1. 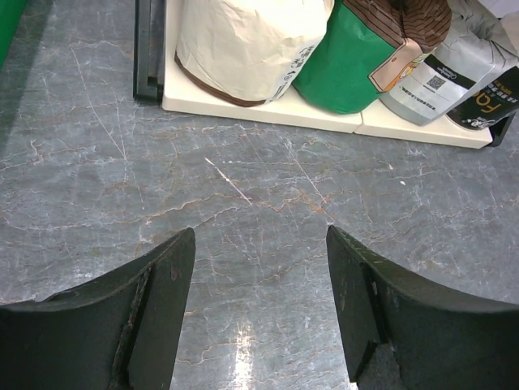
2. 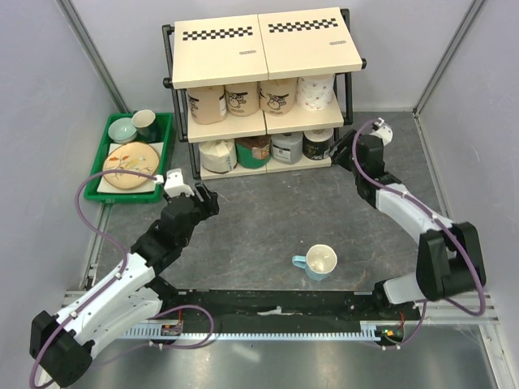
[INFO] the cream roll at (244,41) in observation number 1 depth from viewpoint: 241mm
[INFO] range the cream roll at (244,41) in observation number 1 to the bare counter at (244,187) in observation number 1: 141mm
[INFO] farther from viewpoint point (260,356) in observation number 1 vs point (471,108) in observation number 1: point (471,108) in observation number 1
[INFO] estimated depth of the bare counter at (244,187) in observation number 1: 331mm
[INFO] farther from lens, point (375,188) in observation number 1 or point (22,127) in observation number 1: point (375,188) in observation number 1
